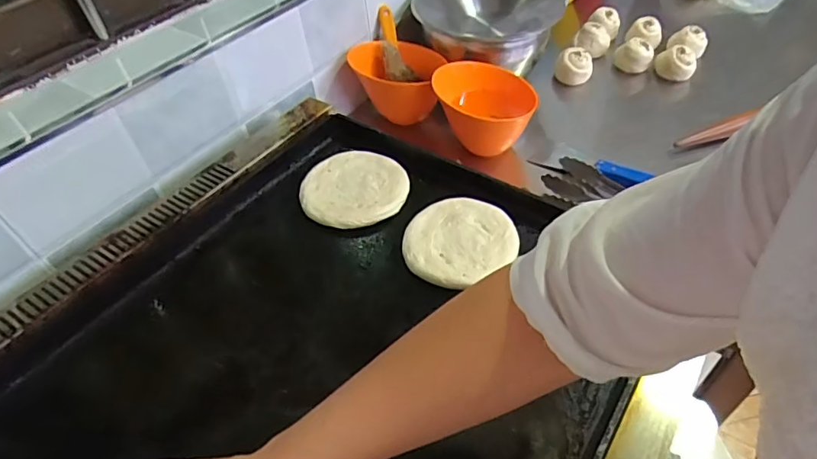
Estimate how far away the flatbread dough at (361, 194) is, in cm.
64.4
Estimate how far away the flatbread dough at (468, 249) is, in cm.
59.1
